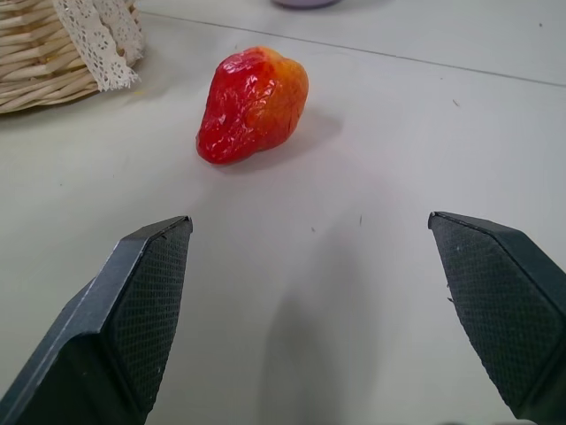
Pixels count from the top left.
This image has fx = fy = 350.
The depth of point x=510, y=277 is 6.8 cm.
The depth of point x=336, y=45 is 29.7 cm.
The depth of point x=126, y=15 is 25.0 cm.
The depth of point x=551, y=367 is 6.0 cm.
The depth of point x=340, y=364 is 12.2 cm.
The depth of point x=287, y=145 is 20.8 cm.
